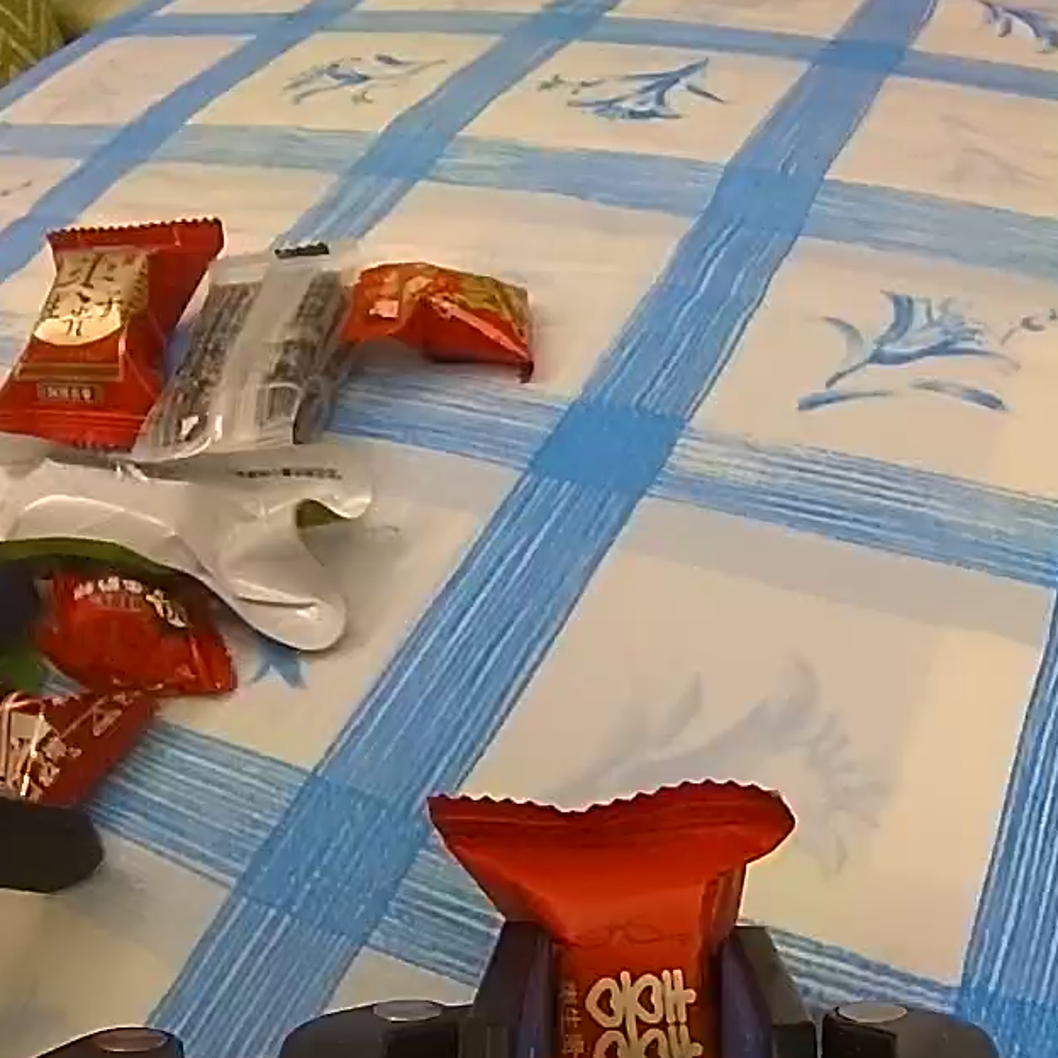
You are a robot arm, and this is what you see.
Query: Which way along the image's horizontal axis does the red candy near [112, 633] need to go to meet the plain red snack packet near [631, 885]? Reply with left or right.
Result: right
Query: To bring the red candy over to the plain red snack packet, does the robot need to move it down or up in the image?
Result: down
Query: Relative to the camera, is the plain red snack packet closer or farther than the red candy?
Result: closer
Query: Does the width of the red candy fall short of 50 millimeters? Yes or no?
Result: Yes.
